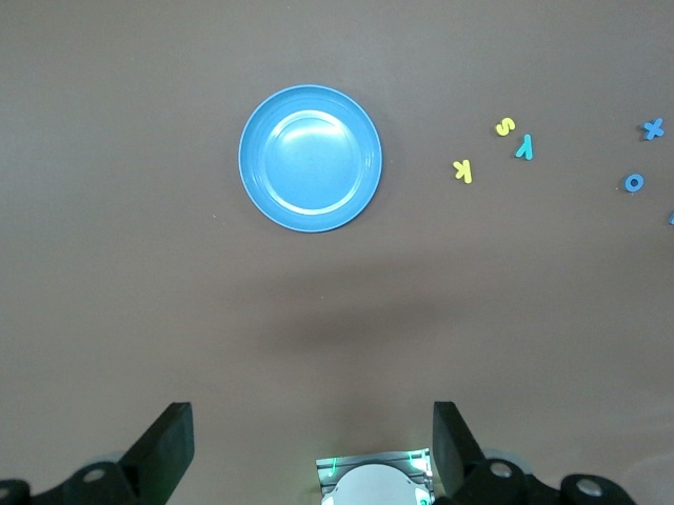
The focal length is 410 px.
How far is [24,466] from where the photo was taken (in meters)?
0.71

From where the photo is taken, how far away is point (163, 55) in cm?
55.2

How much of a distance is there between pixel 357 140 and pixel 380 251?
0.16 m

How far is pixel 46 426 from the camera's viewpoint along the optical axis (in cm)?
68.8

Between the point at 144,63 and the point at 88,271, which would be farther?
the point at 88,271

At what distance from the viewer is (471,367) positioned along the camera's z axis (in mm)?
647

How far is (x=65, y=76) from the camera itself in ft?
1.84

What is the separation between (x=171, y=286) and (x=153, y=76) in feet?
1.00

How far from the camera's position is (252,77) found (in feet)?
1.83

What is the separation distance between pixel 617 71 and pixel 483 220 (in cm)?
26.2

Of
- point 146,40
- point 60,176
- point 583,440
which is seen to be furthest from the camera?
point 583,440

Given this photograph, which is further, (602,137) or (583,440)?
(583,440)

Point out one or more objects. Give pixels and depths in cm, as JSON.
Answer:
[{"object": "blue plate", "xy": [311, 158], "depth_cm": 57.5}]

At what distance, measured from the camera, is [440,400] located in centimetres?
66.1

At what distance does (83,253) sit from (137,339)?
0.16 metres

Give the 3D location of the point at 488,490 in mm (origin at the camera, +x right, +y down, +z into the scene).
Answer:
(35, 56, 97)

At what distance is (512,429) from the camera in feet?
2.20

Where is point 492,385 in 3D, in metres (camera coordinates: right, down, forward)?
(0.245, 0.207, 0.653)
